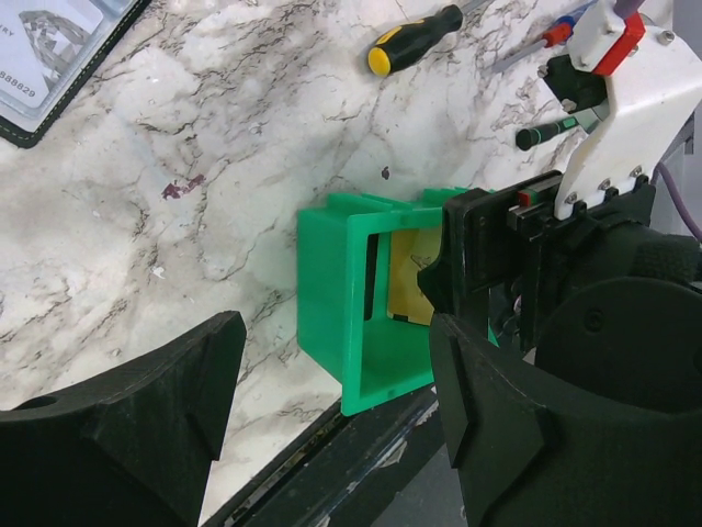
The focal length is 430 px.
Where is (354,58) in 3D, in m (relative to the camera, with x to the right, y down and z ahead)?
(0.000, -0.139, 0.283)

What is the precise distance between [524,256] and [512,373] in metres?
0.13

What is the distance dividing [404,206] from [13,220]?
8.26 inches

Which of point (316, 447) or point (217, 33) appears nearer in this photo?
point (217, 33)

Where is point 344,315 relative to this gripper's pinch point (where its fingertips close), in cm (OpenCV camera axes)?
(0.1, 0.7, 9.3)

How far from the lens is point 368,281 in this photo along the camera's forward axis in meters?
0.33

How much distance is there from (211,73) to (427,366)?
0.737ft

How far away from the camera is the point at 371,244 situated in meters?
0.32

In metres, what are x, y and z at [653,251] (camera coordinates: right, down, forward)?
(0.120, -0.007, 0.171)

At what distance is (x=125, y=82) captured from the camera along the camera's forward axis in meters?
0.21

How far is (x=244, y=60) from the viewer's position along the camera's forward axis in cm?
24.3

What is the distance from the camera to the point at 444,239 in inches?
8.53

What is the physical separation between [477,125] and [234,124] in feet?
0.70

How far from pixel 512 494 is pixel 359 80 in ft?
0.89

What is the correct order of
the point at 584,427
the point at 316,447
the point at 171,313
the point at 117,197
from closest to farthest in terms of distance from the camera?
the point at 584,427
the point at 117,197
the point at 171,313
the point at 316,447

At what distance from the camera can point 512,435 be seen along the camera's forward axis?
0.08 meters

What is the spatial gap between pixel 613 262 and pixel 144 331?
9.70 inches

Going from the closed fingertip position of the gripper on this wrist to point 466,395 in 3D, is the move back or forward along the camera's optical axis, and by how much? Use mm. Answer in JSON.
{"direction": "back", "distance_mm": 41}

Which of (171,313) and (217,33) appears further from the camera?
(171,313)

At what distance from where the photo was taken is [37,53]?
185mm

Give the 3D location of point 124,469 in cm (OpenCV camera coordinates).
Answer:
(-4.1, 3.5, 7.5)

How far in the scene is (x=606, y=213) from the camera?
0.20 meters

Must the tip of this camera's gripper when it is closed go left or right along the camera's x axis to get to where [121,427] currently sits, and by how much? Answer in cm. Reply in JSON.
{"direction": "left", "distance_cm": 3.4}

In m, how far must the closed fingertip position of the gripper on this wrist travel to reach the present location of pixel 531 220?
0.10

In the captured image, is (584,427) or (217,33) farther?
(217,33)

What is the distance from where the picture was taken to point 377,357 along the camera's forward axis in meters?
0.30

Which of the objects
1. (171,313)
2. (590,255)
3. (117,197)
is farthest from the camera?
(171,313)
